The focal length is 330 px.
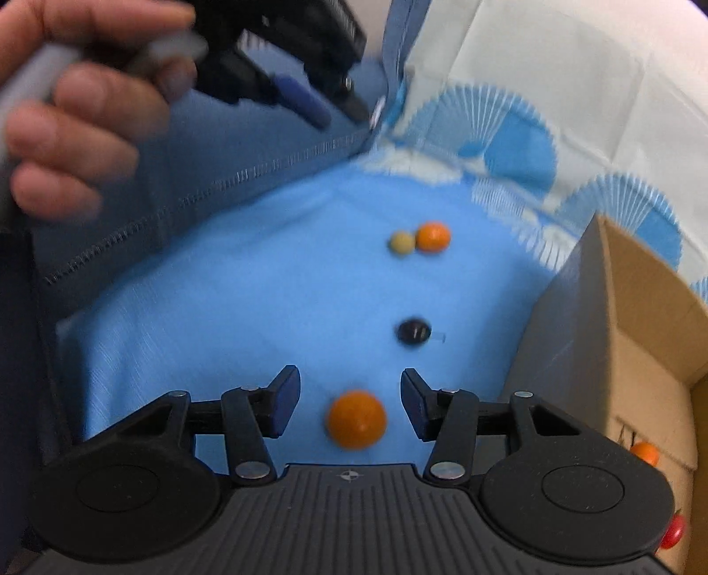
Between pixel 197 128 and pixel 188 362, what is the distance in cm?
21.1

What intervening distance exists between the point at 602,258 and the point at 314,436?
0.241 metres

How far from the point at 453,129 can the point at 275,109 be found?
0.329 metres

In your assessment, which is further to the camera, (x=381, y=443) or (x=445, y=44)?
(x=445, y=44)

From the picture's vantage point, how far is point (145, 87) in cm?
8.2

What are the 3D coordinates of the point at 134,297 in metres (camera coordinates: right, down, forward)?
(-0.185, 0.000, 0.240)

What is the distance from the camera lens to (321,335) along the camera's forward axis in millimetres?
260

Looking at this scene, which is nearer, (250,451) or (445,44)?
(250,451)

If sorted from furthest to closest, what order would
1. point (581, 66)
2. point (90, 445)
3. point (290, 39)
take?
point (581, 66) > point (290, 39) > point (90, 445)

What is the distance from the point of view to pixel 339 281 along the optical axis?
0.307 metres

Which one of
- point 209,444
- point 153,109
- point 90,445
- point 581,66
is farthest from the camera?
point 581,66

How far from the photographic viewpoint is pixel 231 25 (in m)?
0.101

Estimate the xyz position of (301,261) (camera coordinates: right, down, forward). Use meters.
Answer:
(-0.048, -0.035, 0.315)

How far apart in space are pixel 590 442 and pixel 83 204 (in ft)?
0.531

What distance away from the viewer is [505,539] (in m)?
0.038

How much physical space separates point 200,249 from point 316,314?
135 mm

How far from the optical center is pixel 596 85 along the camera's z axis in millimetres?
346

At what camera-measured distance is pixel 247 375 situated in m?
0.222

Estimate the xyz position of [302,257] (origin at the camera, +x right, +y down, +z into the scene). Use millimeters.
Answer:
(-48, -39, 319)

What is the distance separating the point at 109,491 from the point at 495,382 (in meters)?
0.283

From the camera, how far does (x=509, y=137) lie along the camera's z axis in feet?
1.530

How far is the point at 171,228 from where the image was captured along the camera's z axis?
291 mm

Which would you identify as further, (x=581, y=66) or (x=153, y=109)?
(x=581, y=66)
